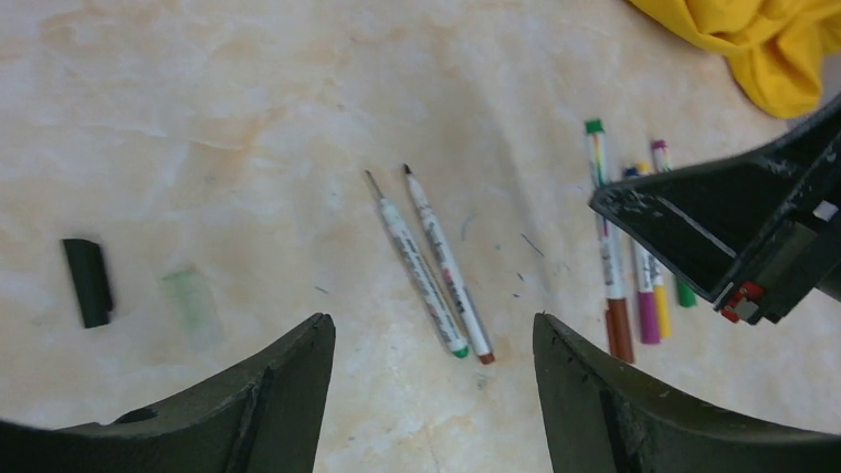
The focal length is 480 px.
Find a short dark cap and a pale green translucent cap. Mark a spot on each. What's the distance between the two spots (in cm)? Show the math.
Short dark cap: pixel (88, 282), depth: about 21.5 cm
Pale green translucent cap: pixel (190, 307), depth: about 24.0 cm
Gap in the image plane: about 3.7 cm
Depth gap = 24.0 - 21.5 = 2.5 cm
Distance = sqrt(gap in the image plane^2 + depth gap^2) = sqrt(3.7^2 + 2.5^2) = 4.5 cm
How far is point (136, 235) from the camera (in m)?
0.23
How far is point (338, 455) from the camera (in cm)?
26.4
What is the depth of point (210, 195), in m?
0.25
